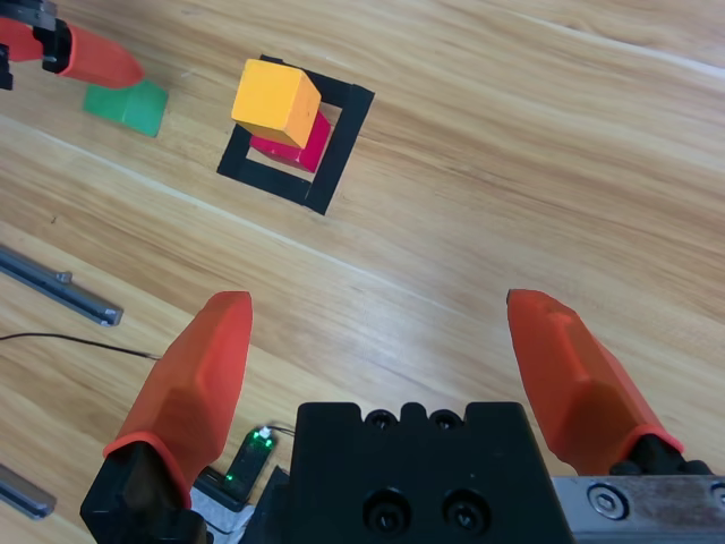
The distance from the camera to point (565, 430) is 108 millimetres.
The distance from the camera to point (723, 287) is 296 millimetres.
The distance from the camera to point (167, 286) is 380 millimetres.
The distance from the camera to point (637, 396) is 96 millimetres.
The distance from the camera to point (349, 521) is 63 millimetres.
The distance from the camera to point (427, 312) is 336 millimetres.
